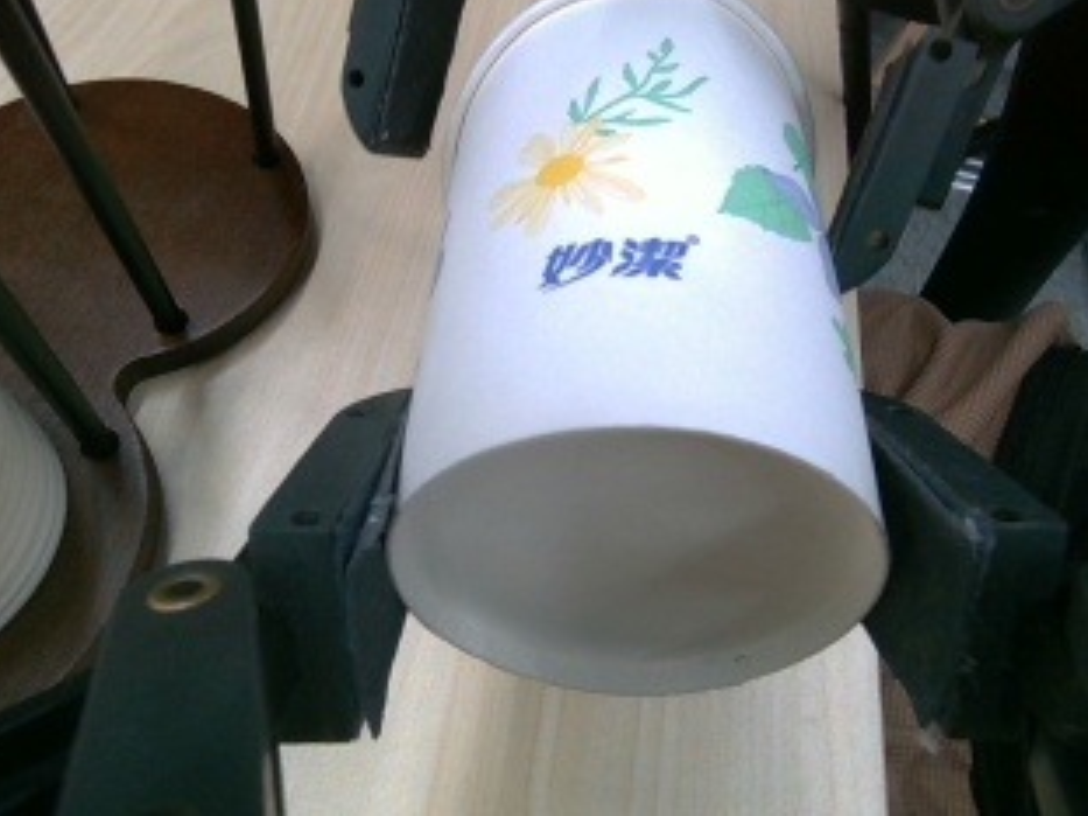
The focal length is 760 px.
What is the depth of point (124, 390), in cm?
19.5
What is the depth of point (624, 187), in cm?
7.2
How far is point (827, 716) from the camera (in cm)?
18.7
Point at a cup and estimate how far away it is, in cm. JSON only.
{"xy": [641, 348], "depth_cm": 6.3}
